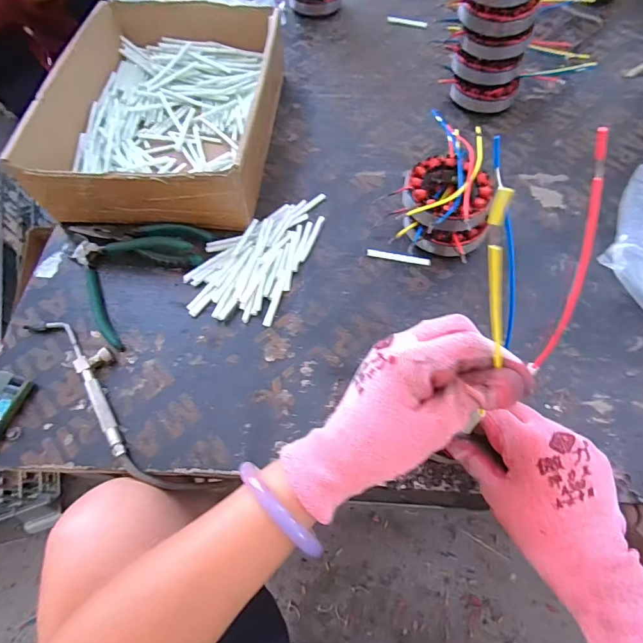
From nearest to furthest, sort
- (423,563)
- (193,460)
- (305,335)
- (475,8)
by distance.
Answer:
1. (193,460)
2. (305,335)
3. (475,8)
4. (423,563)

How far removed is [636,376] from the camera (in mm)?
381

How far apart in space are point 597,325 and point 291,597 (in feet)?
2.349

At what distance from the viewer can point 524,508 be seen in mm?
248

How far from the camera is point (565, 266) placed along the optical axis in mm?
436

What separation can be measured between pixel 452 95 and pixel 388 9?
0.806 feet

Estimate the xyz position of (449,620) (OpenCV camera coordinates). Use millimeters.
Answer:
(232, 539, 759)

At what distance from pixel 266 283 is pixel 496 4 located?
15.66 inches

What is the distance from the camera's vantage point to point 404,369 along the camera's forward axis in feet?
0.736

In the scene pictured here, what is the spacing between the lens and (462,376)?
0.751ft

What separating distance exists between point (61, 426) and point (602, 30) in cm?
91.2

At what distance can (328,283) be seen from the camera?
0.435 metres

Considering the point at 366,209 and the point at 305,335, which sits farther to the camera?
the point at 366,209

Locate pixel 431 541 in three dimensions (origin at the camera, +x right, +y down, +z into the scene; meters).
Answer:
(0.213, 0.427, 0.812)

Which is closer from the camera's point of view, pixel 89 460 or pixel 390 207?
pixel 89 460

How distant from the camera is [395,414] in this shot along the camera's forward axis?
225 millimetres

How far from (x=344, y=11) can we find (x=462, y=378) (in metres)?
0.711

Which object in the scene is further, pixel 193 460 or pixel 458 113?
pixel 458 113

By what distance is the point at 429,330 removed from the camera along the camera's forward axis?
0.794 feet

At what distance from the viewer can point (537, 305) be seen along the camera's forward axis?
0.422 m

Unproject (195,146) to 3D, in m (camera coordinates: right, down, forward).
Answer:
(-0.162, -0.225, 0.521)

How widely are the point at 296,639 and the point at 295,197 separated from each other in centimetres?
76.7

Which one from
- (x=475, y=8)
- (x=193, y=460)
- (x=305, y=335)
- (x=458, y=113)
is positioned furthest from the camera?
(x=458, y=113)
